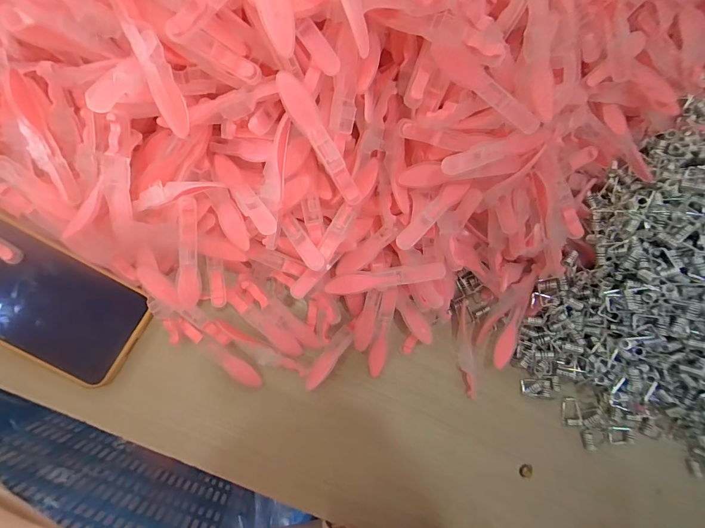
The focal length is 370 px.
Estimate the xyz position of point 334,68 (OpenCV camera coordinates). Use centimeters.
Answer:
(-1.0, -10.5, 19.7)

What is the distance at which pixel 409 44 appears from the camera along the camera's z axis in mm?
213

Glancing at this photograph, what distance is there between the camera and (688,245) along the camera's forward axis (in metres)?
0.269

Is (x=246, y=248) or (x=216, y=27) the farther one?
(x=246, y=248)

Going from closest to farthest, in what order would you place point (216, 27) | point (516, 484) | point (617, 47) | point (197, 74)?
point (216, 27)
point (197, 74)
point (617, 47)
point (516, 484)

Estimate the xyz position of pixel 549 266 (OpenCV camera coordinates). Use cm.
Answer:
(14.7, 0.2, 27.4)

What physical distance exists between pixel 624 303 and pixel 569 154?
119 millimetres

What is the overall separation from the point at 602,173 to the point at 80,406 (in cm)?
43.2

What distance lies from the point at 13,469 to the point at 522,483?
0.854 metres

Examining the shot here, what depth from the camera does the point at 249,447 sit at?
0.915ft

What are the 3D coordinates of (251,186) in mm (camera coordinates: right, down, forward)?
(-61, -47, 222)

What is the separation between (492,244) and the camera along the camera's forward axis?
268mm

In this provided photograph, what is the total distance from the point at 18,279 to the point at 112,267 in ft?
0.664

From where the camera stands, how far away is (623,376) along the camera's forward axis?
27.9 centimetres

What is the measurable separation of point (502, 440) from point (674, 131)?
29.5 centimetres

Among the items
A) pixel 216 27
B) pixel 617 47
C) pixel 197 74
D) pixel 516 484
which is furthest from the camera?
pixel 516 484

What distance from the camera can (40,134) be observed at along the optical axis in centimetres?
22.1

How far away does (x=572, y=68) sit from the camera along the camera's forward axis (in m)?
0.244

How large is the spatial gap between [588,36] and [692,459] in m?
0.369

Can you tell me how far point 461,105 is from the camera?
21.9cm

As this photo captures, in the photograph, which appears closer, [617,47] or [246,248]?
[246,248]

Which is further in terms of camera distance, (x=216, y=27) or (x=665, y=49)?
(x=665, y=49)

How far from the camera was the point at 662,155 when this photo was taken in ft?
0.954
